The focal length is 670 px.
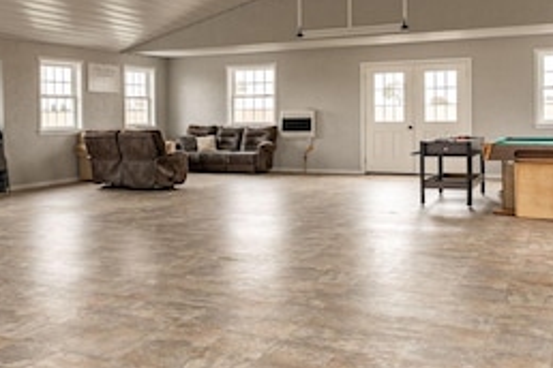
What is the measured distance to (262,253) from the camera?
17.6 feet

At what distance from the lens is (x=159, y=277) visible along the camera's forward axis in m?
4.55

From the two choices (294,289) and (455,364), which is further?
(294,289)

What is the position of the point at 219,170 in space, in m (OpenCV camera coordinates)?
(-1.07, -0.28, 12.22)

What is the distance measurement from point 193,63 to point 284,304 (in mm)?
9610

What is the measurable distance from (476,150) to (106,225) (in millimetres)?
4254

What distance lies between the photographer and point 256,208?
7.83 meters

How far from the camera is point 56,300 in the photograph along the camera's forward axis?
13.0 feet

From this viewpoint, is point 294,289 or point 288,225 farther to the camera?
point 288,225

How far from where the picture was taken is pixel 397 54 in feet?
37.3

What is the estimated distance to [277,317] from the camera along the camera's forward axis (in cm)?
369

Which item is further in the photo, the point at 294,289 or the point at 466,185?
the point at 466,185

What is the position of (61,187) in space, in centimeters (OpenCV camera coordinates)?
(-340, 4, 1031)

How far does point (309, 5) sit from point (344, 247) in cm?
601

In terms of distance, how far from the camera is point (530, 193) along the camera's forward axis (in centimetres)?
699

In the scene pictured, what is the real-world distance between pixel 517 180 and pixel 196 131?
22.7 ft

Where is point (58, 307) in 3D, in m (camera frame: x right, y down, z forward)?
(-1.26, 0.70, 3.83)

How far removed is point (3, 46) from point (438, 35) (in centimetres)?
657

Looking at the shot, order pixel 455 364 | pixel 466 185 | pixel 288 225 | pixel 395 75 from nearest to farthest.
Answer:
pixel 455 364, pixel 288 225, pixel 466 185, pixel 395 75

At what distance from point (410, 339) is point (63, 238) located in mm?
3646

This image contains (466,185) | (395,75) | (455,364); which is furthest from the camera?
(395,75)

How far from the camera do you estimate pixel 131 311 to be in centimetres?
376

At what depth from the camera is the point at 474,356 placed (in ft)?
10.4
